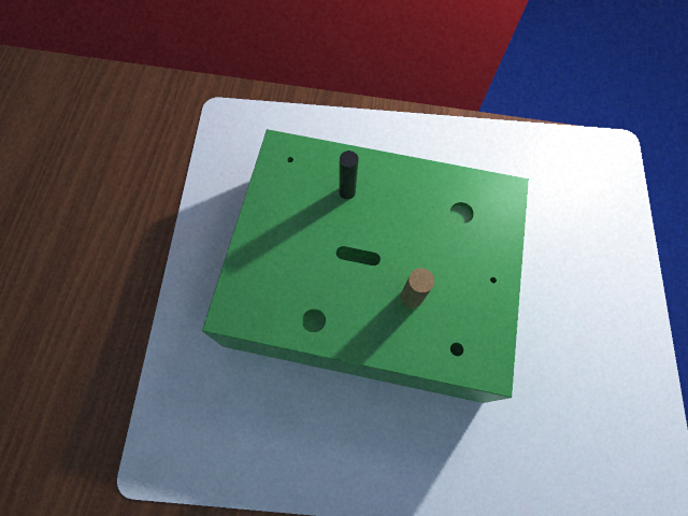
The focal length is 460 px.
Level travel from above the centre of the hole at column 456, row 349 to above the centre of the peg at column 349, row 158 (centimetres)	13
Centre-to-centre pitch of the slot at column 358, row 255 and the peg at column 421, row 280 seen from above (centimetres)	4
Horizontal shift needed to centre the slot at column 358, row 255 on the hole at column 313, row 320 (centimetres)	5
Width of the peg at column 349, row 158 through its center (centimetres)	1
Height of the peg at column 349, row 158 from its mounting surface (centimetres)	4
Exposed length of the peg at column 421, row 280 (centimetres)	4
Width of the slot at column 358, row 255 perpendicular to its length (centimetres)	1
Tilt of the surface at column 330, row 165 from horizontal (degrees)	0
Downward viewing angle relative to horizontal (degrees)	69
